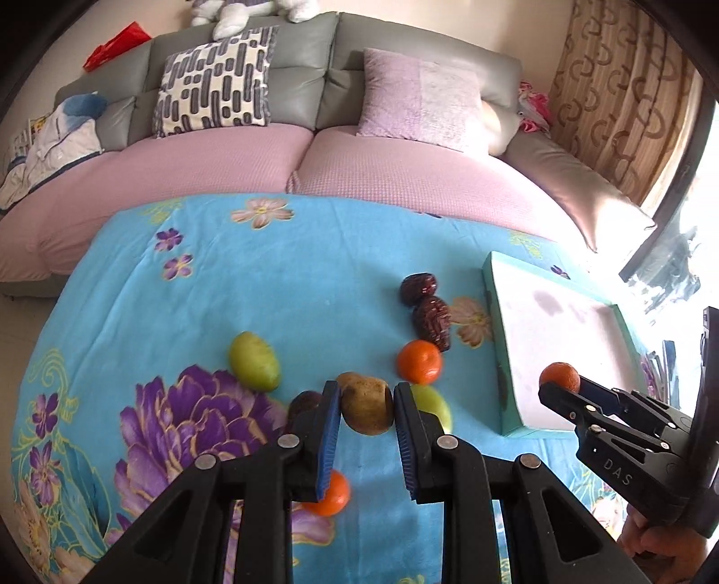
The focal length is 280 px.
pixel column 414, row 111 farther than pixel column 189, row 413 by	16.7 in
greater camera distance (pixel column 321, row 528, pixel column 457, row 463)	Pixel column 321, row 528
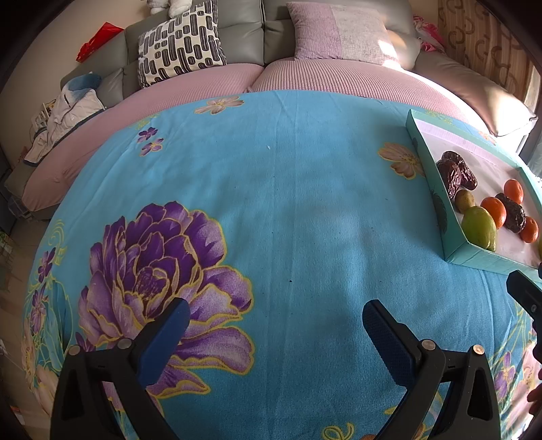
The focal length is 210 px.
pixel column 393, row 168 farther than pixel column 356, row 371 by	3.6 in
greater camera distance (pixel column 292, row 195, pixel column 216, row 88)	Pixel column 216, row 88
